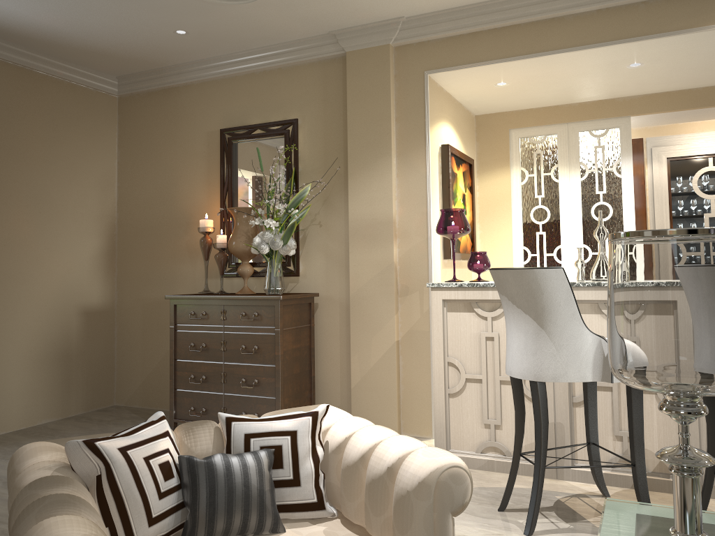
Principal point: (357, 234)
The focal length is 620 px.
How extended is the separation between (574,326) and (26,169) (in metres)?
3.41

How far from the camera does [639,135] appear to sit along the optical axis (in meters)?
5.47

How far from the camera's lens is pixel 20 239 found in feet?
12.6

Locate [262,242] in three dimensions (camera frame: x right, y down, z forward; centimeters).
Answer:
(-54, 4, 347)

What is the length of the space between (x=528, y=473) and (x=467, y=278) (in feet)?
5.23

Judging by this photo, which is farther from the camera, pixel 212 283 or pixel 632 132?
pixel 632 132

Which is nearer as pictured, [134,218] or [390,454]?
[390,454]

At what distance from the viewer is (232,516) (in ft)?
4.27

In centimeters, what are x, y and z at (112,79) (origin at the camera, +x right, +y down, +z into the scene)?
(-179, -114, 452)

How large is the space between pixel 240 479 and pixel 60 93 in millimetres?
3622

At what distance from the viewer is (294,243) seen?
3514 mm

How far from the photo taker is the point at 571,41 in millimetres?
3230

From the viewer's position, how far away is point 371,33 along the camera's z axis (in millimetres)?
3662

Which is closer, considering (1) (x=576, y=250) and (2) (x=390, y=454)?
(2) (x=390, y=454)

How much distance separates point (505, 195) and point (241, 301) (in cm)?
205

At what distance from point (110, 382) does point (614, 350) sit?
13.4 feet

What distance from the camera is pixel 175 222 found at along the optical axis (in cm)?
430

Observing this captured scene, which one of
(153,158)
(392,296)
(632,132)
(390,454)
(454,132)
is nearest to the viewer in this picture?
(390,454)

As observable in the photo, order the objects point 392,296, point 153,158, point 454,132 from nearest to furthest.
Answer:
1. point 392,296
2. point 454,132
3. point 153,158

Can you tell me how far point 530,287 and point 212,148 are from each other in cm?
267

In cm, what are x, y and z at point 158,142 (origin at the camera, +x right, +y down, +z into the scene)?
(-142, -66, 441)

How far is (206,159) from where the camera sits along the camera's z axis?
4.22 metres

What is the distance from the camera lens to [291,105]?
3948 mm
